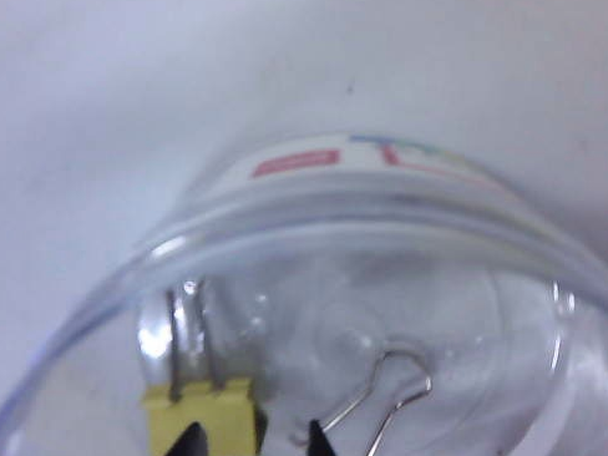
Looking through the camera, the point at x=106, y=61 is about 11.8 centimetres away.
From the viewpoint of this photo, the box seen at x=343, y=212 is 11.9 centimetres away.
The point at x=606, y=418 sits 13.0 centimetres from the camera.
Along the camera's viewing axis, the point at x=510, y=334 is 12.6 centimetres out.
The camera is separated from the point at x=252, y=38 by 11.6 centimetres.
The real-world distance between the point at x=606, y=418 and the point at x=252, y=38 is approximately 11.6 centimetres.
